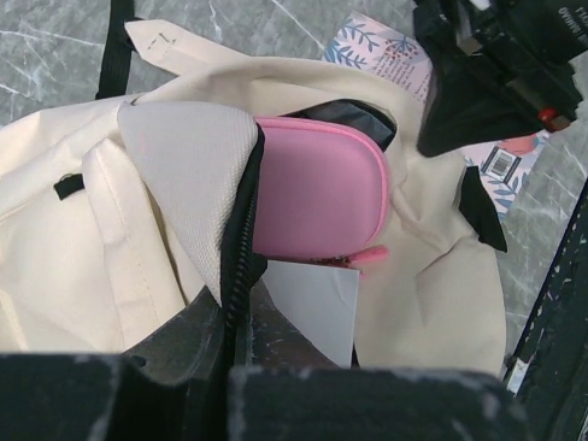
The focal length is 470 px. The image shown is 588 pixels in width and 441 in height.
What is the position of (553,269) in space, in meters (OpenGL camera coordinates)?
(0.214, -0.040, -0.403)

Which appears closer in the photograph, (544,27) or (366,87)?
(544,27)

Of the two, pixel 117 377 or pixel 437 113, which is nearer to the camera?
pixel 117 377

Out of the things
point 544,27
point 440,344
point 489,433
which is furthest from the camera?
point 440,344

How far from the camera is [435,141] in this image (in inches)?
12.35

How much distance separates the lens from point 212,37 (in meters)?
0.452

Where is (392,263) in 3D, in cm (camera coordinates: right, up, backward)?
(7.2, -3.2, -35.5)

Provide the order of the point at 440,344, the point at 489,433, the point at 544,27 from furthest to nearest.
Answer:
the point at 440,344 → the point at 544,27 → the point at 489,433

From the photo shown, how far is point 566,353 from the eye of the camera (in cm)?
38.9

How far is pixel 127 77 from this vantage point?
44.8cm

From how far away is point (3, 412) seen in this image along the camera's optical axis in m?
0.030

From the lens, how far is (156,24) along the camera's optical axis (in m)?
0.455

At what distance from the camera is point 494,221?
353mm

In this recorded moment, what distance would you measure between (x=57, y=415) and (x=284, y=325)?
6.8 cm

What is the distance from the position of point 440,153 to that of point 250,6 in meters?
0.253

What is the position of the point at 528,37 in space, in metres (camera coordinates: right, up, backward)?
(0.108, 0.084, -0.225)

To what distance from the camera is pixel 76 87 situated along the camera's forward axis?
0.449 m

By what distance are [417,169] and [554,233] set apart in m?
0.144

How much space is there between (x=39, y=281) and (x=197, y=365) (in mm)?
288

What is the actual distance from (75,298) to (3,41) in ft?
1.062

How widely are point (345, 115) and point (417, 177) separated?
0.072m

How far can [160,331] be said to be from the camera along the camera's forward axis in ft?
0.297
